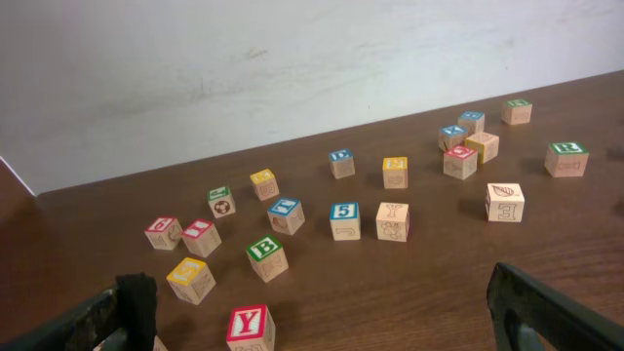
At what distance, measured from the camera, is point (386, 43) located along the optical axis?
55.1 cm

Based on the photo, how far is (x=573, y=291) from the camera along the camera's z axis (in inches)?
9.95

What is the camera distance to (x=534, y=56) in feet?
1.905

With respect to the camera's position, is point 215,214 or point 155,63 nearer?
point 215,214

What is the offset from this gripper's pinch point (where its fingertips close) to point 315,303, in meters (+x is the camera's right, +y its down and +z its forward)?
(0.004, 0.084, 0.195)

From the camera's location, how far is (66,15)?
19.37 inches

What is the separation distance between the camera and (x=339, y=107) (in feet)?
1.968

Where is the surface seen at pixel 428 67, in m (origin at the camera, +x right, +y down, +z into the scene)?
(0.212, -0.198, 0.576)

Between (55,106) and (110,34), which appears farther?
(55,106)

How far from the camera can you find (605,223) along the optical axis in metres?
0.303

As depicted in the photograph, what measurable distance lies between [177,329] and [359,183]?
10.97 inches

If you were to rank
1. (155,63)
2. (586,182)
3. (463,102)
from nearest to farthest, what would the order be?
1. (586,182)
2. (155,63)
3. (463,102)

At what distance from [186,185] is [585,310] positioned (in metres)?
0.552

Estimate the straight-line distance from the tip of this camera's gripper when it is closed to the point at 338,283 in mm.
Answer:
224

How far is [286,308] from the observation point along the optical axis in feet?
0.959

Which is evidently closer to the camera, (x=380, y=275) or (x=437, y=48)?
(x=380, y=275)

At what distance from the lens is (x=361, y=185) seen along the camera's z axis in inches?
17.38

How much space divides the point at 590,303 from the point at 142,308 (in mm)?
310

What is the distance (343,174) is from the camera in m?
0.467

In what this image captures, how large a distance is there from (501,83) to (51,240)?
0.818 metres

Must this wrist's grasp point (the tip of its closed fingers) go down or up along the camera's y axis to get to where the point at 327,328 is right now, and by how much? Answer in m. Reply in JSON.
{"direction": "down", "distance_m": 0.095}

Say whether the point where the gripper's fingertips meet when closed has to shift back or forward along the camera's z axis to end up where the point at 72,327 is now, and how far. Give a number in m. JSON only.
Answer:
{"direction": "back", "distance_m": 0.029}

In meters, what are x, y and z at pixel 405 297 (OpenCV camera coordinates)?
(0.081, 0.107, 0.277)

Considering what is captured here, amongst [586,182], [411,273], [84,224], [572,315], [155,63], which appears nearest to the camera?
[572,315]

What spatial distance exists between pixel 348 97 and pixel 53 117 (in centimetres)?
53.8

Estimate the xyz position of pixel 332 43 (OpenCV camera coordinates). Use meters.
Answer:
(0.035, -0.229, 0.544)

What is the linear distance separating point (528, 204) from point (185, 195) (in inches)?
18.68
